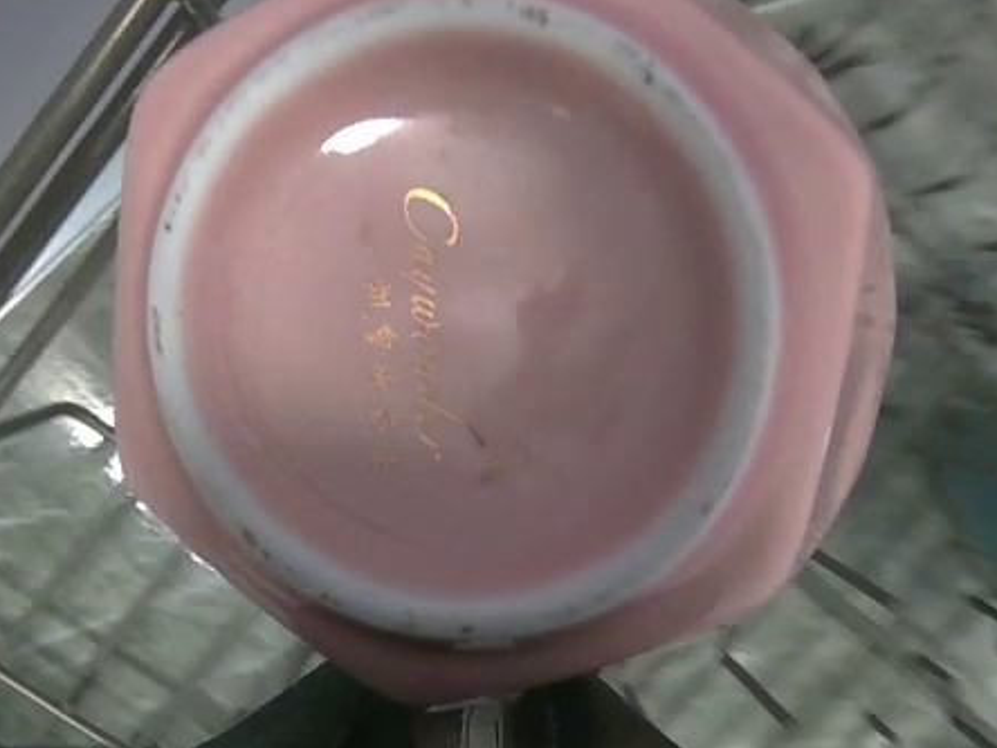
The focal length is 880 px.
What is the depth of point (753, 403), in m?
0.081
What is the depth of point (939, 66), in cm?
31.4
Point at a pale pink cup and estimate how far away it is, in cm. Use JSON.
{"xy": [508, 302], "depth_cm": 8.5}
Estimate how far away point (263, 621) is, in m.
0.330
